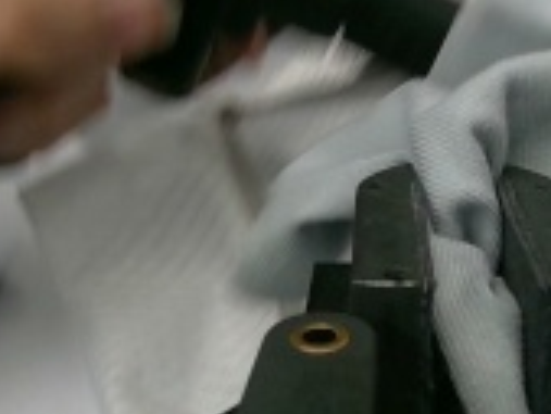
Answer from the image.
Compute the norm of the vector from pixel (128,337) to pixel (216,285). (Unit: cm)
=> Roughly 2.9cm.
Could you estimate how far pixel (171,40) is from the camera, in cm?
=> Roughly 16.5cm.
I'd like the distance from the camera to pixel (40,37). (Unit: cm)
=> Roughly 15.3cm.
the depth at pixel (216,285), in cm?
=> Roughly 22.4cm.
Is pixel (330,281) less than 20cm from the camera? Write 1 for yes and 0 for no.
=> 1
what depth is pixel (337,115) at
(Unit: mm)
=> Roughly 263mm.
